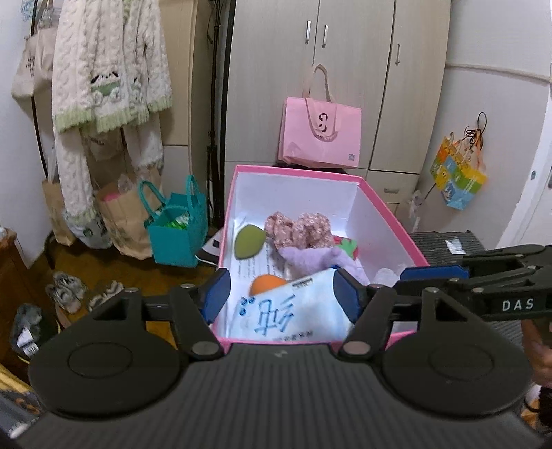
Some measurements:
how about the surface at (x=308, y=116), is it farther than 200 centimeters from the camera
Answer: No
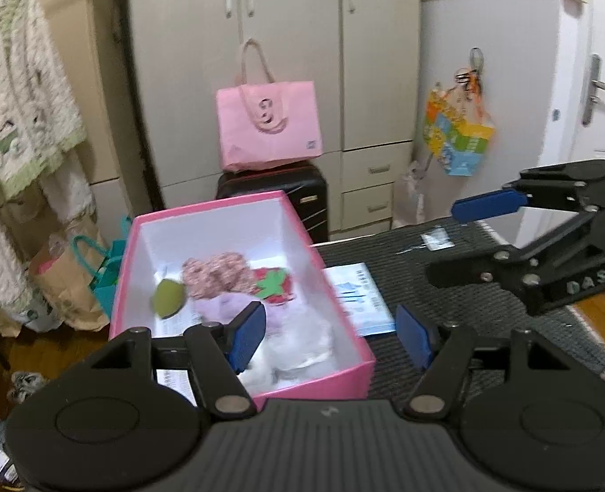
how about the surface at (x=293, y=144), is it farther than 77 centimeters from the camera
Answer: Yes
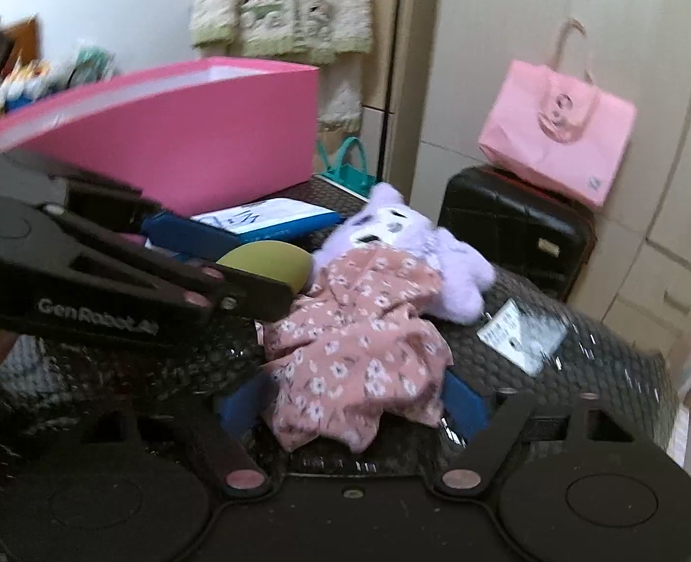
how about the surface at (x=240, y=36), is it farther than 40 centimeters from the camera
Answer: Yes
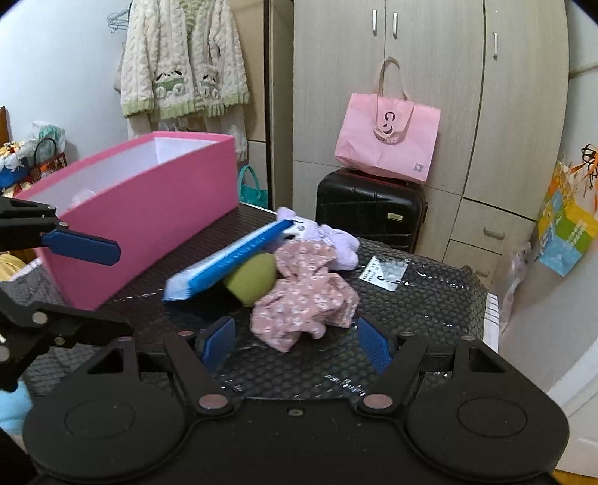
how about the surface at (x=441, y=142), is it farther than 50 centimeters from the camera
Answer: Yes
